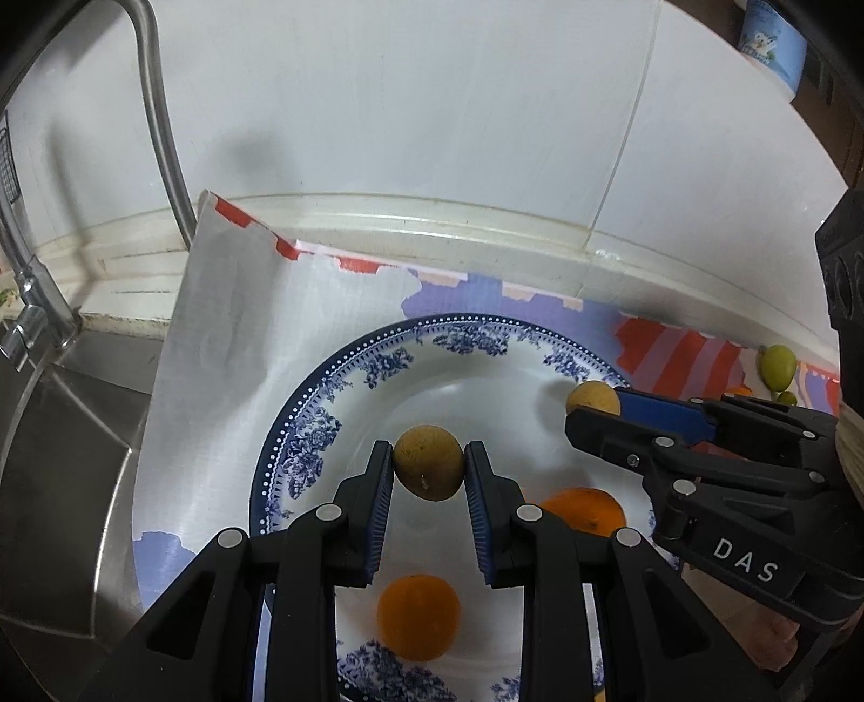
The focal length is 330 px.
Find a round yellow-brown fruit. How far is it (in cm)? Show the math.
Position in the image: (427, 454)
Edge pixels: (428, 425), (428, 499)
Apparent size = 499 - 425 = 74 px
True size ≈ 2.6 cm
Distance = focal length × true size / apparent size = 330 × 2.6 / 74 = 11.6 cm
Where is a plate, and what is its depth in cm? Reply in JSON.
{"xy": [487, 378], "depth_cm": 18.0}
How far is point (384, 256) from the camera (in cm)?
21.3
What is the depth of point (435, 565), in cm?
12.3
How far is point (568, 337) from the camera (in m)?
0.206
